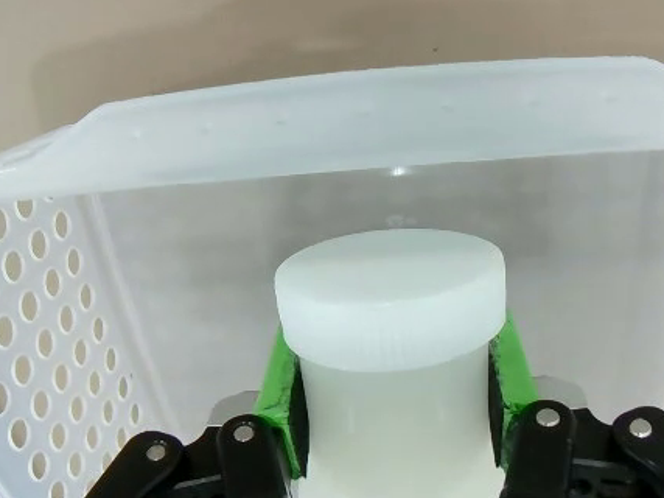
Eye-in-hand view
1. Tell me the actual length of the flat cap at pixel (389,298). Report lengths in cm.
My estimate is 5.2cm.
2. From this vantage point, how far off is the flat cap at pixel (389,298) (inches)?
About 4.5in from the camera.
